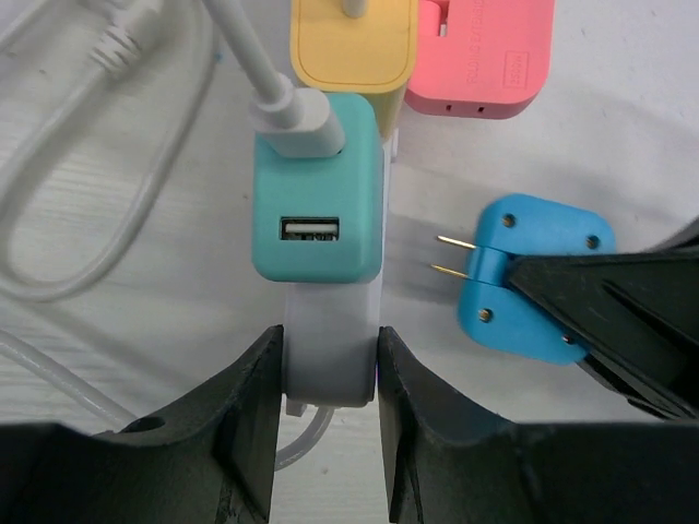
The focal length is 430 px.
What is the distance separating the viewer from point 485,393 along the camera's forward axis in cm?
24.3

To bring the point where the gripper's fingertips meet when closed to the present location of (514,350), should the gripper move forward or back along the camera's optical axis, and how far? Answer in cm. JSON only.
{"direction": "forward", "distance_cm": 1.9}

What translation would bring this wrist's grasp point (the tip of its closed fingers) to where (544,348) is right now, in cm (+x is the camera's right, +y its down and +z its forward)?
(8.2, 0.8, 1.8)

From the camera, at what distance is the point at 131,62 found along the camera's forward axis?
0.586ft

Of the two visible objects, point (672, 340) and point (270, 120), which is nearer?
point (270, 120)

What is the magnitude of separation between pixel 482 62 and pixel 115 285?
0.562ft

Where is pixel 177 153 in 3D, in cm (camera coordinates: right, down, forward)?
(-7.8, -4.9, 18.5)

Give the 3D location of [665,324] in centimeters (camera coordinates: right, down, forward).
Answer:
(11.2, 2.1, 15.2)

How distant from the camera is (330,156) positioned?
103mm

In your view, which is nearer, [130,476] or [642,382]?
[130,476]

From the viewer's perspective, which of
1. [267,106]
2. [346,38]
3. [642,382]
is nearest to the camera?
[267,106]

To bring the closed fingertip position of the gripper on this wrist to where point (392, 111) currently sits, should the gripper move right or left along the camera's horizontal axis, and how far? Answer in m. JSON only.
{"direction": "right", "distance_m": 0.019}

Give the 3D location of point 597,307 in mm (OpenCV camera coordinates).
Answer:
(90, 16, 158)

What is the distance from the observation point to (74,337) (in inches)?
6.69

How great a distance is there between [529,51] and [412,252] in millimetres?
106

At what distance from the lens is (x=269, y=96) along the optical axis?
83 millimetres

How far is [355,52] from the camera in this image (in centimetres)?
11.6

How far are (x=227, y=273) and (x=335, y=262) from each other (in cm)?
10.3

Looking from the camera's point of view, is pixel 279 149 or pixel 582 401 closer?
pixel 279 149

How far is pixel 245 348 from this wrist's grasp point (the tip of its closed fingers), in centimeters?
6.4

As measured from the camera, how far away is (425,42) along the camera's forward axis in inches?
6.35

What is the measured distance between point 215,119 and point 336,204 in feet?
0.384

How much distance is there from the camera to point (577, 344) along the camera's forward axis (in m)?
0.165

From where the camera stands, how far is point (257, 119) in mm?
88

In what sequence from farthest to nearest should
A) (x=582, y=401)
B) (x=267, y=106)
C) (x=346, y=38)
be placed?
(x=582, y=401)
(x=346, y=38)
(x=267, y=106)

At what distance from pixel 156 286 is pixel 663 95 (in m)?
0.356
